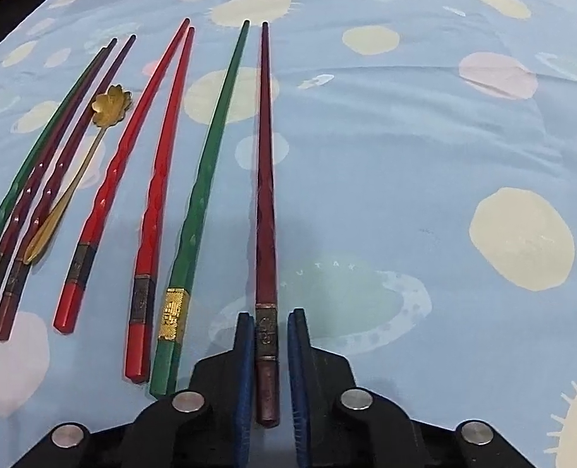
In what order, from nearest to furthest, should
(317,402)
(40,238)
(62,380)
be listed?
(317,402)
(62,380)
(40,238)

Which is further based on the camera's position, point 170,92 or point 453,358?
point 170,92

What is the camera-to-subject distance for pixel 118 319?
137 mm

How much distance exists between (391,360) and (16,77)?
0.37 metres

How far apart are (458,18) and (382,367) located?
23.5 cm

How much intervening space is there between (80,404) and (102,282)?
0.05 meters

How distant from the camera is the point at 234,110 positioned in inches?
7.58

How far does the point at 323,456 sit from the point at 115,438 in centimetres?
4.3

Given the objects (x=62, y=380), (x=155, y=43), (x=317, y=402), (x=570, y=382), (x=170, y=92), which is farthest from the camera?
(x=155, y=43)

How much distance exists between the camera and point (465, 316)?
12.2 cm

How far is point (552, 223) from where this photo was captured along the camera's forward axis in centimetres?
13.5

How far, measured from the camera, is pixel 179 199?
0.17m

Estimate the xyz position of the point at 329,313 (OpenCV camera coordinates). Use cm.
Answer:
(1.4, 2.7, 13.0)

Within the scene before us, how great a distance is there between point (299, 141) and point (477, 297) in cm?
10.2

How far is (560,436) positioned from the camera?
0.09 meters

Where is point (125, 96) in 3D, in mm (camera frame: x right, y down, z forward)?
(-94, -80, 204)

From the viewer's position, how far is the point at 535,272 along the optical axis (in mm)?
126

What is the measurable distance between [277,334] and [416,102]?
13.0 centimetres

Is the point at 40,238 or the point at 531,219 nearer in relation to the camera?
the point at 531,219

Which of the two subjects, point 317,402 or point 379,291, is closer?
point 317,402

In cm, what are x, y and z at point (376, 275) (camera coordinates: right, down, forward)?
(3.1, 1.4, 13.5)

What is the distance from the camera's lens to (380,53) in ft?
0.67

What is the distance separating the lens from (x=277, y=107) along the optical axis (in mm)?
190
